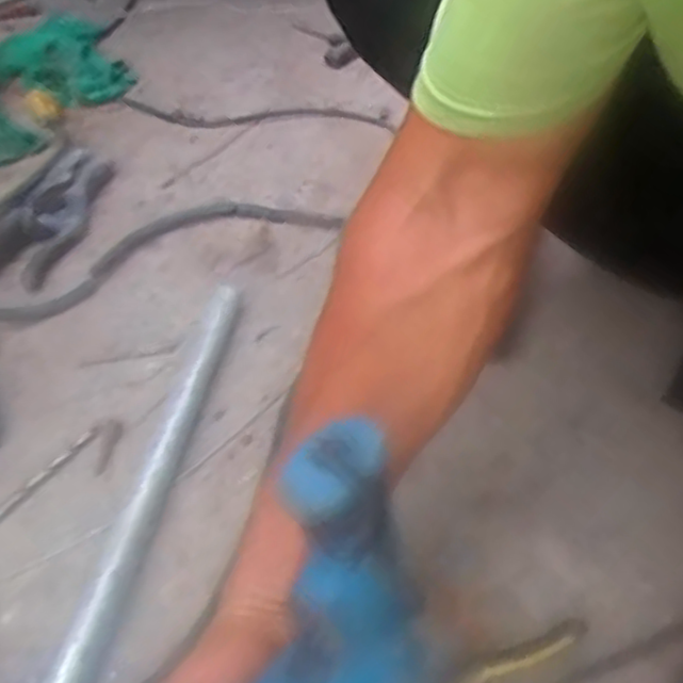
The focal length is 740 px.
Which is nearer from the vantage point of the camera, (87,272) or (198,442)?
(198,442)

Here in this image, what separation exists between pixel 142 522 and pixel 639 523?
1.131 feet

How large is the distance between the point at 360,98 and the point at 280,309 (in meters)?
0.354

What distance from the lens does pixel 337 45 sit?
3.215ft

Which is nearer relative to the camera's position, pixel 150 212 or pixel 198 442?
pixel 198 442

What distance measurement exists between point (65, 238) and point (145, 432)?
0.256 m

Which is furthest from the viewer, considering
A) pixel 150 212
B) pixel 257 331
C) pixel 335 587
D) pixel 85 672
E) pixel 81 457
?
pixel 150 212

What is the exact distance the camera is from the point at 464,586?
499 mm

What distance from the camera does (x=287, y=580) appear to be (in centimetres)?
40.3

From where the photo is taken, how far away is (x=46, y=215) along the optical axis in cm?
74.4

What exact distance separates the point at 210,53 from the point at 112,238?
402 millimetres

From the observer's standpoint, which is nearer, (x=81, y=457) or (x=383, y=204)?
(x=383, y=204)

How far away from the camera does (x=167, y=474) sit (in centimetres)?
55.1

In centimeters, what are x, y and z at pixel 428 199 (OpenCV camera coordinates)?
(4.0, -6.5, 33.4)

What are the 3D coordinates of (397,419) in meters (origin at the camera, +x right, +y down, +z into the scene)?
(0.028, 0.038, 0.370)

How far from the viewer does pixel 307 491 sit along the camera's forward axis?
29.0 cm

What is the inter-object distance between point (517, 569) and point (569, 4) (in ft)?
1.221

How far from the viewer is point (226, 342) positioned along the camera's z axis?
639mm

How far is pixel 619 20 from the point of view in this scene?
10.43 inches

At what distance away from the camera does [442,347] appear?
14.06 inches

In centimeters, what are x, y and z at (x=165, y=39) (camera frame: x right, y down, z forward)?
(-25.0, -42.9, 102.2)

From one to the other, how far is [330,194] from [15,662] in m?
0.498

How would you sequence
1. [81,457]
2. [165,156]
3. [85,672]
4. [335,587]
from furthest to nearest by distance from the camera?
[165,156], [81,457], [85,672], [335,587]
